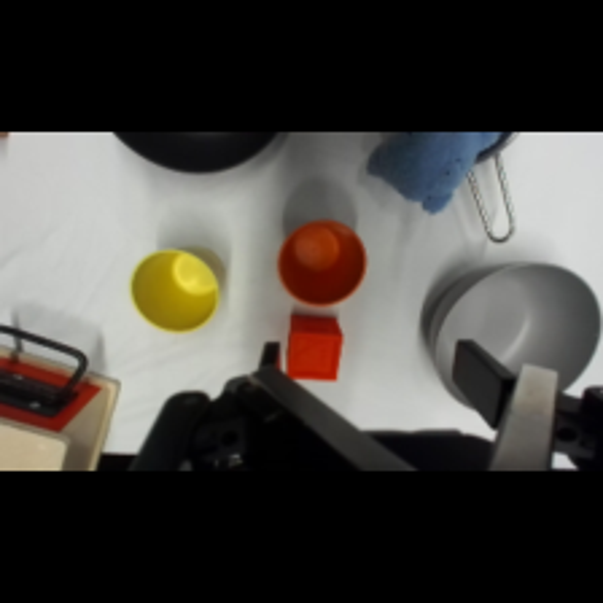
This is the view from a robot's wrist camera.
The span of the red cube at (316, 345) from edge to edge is 5.8 centimeters.
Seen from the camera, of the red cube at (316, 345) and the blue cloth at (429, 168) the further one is the red cube.
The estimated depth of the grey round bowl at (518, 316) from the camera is 39.7 centimeters.
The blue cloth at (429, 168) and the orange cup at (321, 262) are 14.9 centimeters apart.
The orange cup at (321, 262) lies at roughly 36.8 centimeters from the camera.
